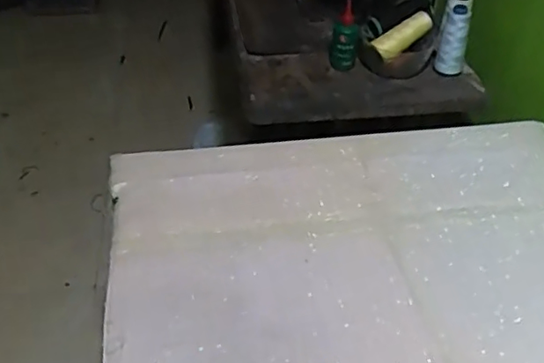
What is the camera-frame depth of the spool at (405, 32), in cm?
96.8
